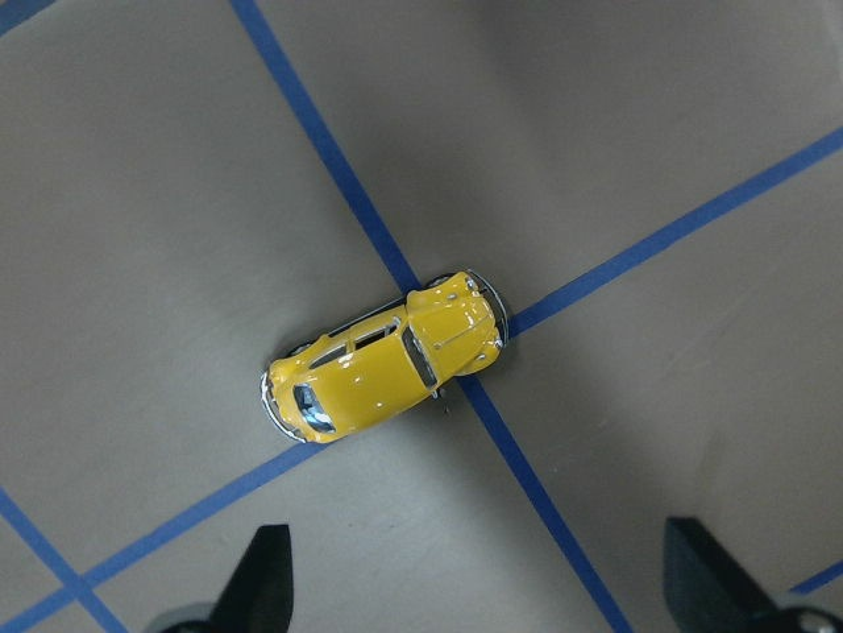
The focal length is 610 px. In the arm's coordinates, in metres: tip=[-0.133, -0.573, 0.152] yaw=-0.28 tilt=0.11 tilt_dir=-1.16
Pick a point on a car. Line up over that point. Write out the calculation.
Car: at (340, 383)
Where the gripper would land: (433, 389)
Error right in the image: about -0.042 m
Error up in the image: about 0.007 m
Image right, in the arm's axes = (cos(yaw), sin(yaw)) = (cos(-0.28), sin(-0.28)) = (0.961, -0.276)
Image up, in the arm's axes = (-sin(yaw), cos(yaw)) = (0.276, 0.961)
Move = error right * image right + error up * image up = -0.042 * (0.961, -0.276) + 0.007 * (0.276, 0.961) = (-0.038, 0.018) m
Target = tip + move = (-0.133, -0.573) + (-0.038, 0.018) = (-0.171, -0.555) m
Length of the move = sqrt((-0.038)^2 + 0.018^2) = 0.042 m
Lined up already (within 0.02 m)? 0.042 >= 0.02, so no
